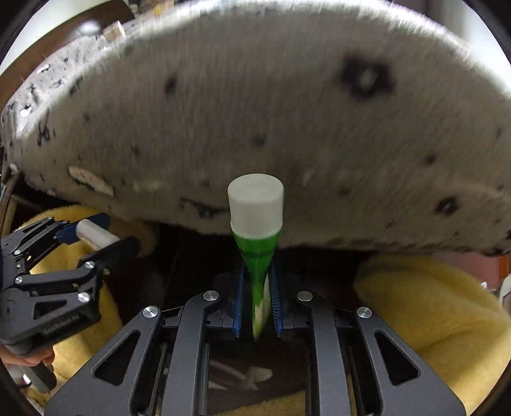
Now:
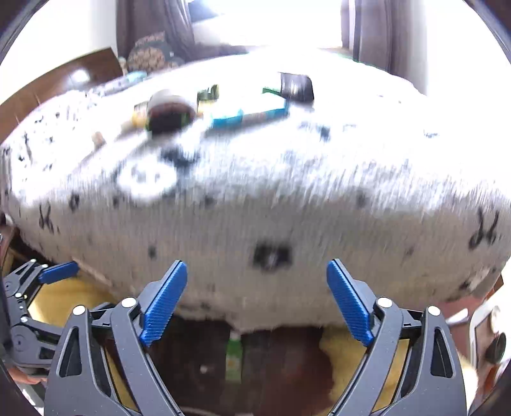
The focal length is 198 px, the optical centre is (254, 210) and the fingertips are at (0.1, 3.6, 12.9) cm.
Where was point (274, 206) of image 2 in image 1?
[361, 18]
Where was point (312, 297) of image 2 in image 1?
[408, 165]
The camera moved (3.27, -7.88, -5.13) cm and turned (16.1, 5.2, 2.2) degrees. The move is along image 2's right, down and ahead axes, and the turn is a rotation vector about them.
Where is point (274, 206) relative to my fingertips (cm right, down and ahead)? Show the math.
Match in image 1: (361, 18)
Lens distortion: too large to triangulate
Estimated depth ≈ 13.3 cm
Right of the camera = (x - centre x) * depth / focal length = (274 - 254) * 13.3 / 198 = 1.3 cm
Down from the camera = (y - centre y) * depth / focal length = (206 - 210) * 13.3 / 198 = -0.3 cm
From the fingertips = (right, down, depth) - fingertips = (1.3, -0.3, 13.3) - (0.1, 3.6, 12.9) = (1.2, -3.9, 0.4) cm
Would the fingertips close on that exact spot? no
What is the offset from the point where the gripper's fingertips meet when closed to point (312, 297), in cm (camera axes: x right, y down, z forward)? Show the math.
Match in image 1: (408, 165)
Lens distortion: too large to triangulate
Estimated depth ≈ 15.6 cm
Right of the camera ≈ 5.1 cm
Down from the camera ≈ 7.6 cm
From the fingertips = (right, down, depth) - fingertips = (5.1, 7.6, 15.6) - (0.1, 3.6, 12.9) = (5.0, 4.0, 2.7) cm
Would the fingertips close on that exact spot? no
